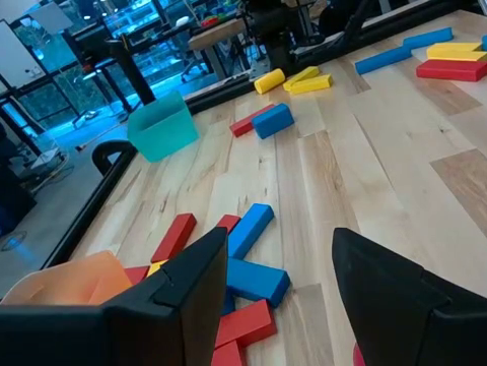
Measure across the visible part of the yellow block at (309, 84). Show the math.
Actual size ~ 8.2 cm
Edges: (290, 89), (331, 80)
Apparent size = sqrt((331 - 290)**2 + (89 - 80)**2) = 42 px
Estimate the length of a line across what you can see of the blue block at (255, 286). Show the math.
Actual size ~ 3.1 cm
Edges: (252, 300), (260, 265)
Apparent size = sqrt((260 - 252)**2 + (300 - 265)**2) = 36 px
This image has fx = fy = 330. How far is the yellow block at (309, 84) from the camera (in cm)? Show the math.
Depth = focal length * actual size / apparent size = 330 * 8.2 / 42 = 64.4 cm
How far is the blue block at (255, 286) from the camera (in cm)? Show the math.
Depth = focal length * actual size / apparent size = 330 * 3.1 / 36 = 28.4 cm
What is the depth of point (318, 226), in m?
0.330
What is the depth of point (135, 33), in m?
3.672
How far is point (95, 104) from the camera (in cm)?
418.7
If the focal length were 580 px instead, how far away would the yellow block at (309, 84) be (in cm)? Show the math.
Depth = focal length * actual size / apparent size = 580 * 8.2 / 42 = 113.2 cm
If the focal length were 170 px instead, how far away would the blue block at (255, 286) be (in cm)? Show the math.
Depth = focal length * actual size / apparent size = 170 * 3.1 / 36 = 14.6 cm
